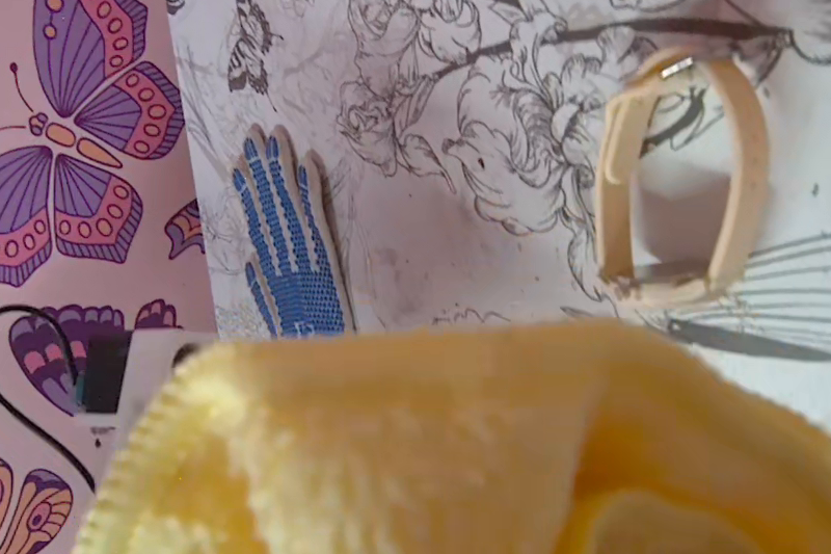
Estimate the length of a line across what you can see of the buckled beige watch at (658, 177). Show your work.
Physical size ≈ 4.7 cm
Opposite edges: (596, 176), (768, 181)
Size in pixels = √((768 - 596)² + (181 - 176)²) = 172 px
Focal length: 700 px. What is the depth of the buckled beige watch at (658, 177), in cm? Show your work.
Distance = focal length × physical size / size in pixels = 700 × 4.7 / 172 = 19.1 cm
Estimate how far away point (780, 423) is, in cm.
7.5
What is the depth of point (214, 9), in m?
0.449
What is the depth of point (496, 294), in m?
0.292
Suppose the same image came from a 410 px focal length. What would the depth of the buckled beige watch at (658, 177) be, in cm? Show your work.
Distance = focal length × physical size / size in pixels = 410 × 4.7 / 172 = 11.2 cm
